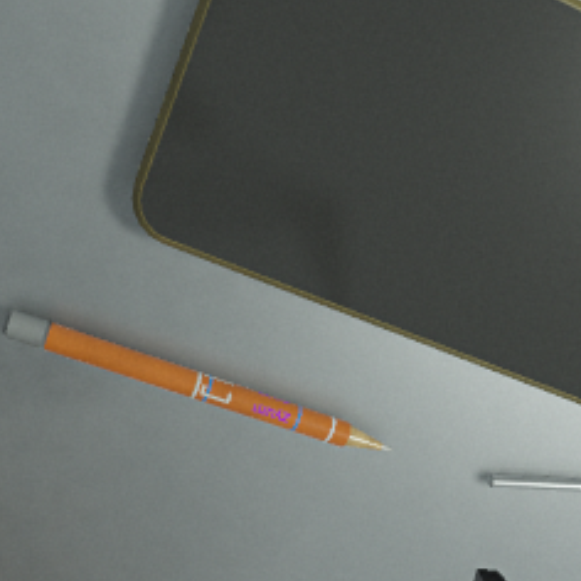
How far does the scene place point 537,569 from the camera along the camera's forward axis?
230 millimetres

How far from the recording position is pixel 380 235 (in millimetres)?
176

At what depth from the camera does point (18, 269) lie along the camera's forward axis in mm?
174

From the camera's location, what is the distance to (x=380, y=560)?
0.221 meters

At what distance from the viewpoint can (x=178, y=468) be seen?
0.200m

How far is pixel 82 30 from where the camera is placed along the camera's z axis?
15.9 centimetres

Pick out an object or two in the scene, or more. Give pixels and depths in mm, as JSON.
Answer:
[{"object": "pen", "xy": [185, 380], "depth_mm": 183}, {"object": "phone", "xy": [483, 158], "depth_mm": 173}]

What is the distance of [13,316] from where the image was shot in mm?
172
